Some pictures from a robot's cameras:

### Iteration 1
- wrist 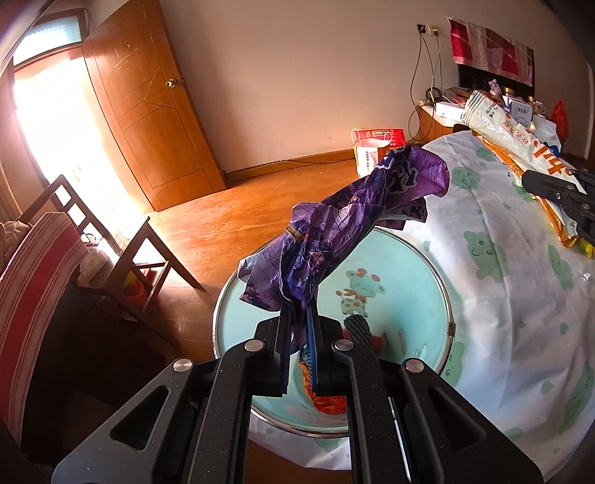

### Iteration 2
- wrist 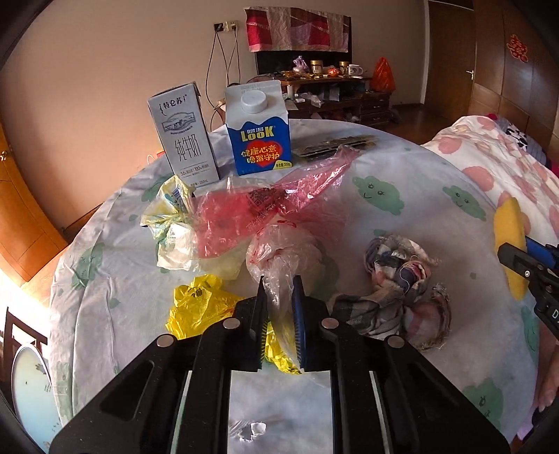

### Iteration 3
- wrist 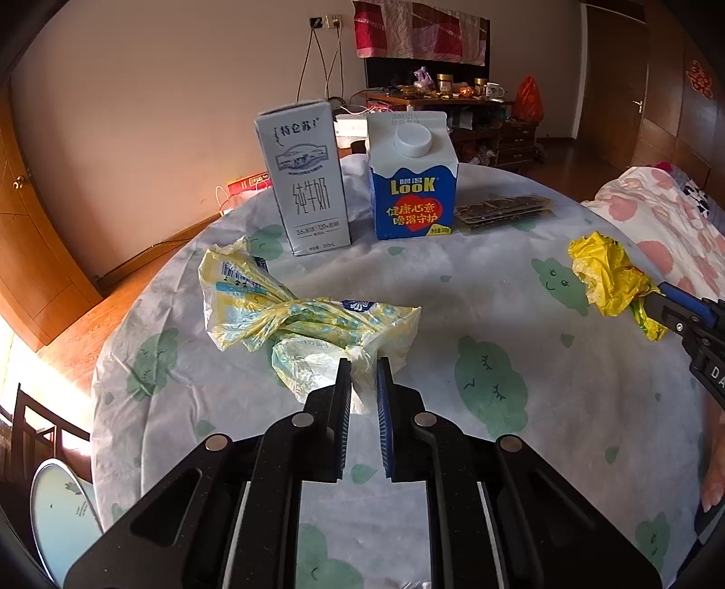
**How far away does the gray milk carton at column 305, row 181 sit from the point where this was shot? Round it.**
0.2 m.

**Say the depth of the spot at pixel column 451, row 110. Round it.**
1.2 m.

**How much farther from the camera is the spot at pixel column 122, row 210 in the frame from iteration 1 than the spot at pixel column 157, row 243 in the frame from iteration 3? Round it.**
1.0 m.

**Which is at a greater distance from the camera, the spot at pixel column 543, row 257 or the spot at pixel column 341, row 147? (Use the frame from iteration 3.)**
The spot at pixel column 341, row 147.

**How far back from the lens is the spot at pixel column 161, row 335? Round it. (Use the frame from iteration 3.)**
0.2 m.

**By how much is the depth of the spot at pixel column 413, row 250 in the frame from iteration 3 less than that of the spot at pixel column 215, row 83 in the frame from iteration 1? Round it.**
1.0 m.

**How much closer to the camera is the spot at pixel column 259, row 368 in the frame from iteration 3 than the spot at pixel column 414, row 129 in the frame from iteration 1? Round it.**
1.3 m.

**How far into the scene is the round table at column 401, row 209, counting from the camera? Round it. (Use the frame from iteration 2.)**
0.2 m.

